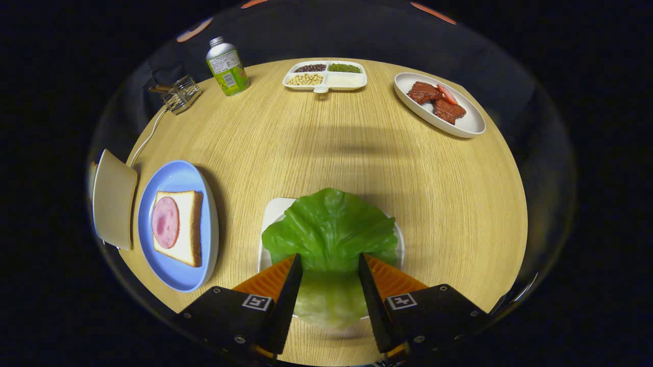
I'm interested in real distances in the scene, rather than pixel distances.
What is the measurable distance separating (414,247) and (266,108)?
0.307 m

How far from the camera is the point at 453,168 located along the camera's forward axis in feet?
0.598

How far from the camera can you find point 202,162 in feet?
0.649

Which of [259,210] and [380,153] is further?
[380,153]

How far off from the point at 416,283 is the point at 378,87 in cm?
32.7

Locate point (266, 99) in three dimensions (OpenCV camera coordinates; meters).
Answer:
(-0.116, -0.187, 0.241)

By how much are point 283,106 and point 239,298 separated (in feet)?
0.916

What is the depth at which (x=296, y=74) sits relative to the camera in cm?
24.9

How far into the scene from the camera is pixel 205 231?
0.486 ft

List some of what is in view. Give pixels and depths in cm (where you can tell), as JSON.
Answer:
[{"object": "lettuce leaf", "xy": [329, 229], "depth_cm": 14.3}, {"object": "bottle", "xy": [227, 67]}, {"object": "divided dish", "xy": [326, 76], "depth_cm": 23.8}, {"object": "pale block", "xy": [115, 199]}, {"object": "blue plate", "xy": [175, 178]}, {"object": "bread", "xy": [186, 229]}]

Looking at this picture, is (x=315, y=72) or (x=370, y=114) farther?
(x=315, y=72)

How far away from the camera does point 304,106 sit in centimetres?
22.6

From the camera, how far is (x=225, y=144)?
0.679 ft

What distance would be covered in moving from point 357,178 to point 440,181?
0.106 meters

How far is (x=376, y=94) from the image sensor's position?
0.232 meters

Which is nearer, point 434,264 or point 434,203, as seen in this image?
point 434,264

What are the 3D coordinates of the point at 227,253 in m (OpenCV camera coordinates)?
(-0.118, 0.084, 0.153)

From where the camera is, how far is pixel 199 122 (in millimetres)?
234
